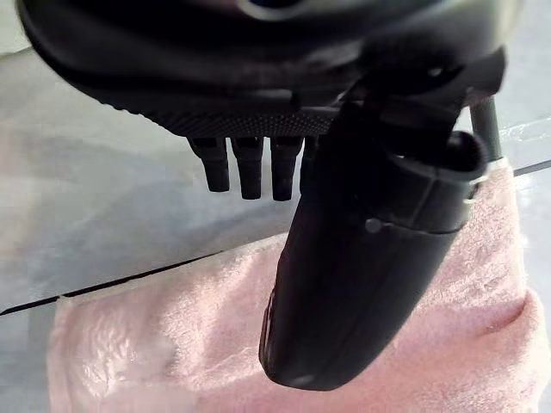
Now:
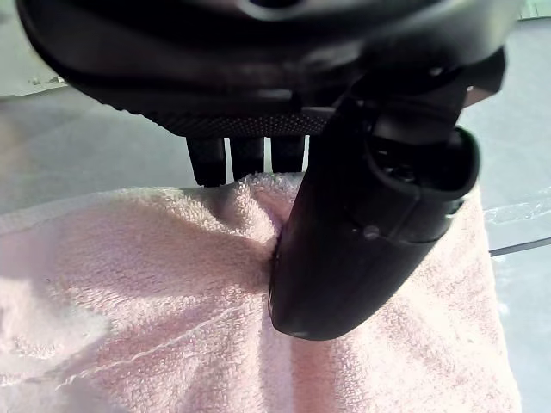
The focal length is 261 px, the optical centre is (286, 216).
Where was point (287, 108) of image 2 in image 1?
on the gripper
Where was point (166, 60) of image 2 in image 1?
on the gripper
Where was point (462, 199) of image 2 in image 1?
on the gripper
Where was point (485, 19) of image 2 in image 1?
on the gripper
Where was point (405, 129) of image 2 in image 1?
on the gripper
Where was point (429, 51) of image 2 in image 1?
on the gripper
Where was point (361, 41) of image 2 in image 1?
on the gripper
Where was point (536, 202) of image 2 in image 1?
out of view
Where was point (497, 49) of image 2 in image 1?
on the gripper
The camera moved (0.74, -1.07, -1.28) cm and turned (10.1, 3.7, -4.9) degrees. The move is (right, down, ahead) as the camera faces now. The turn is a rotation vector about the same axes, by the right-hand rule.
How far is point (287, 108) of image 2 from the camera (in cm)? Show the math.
Same point in image 1: it moves with the camera, so can't triangulate
Estimated depth ≈ 5.9 cm
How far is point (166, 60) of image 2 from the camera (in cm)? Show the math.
Same point in image 1: it moves with the camera, so can't triangulate
Estimated depth ≈ 4.5 cm
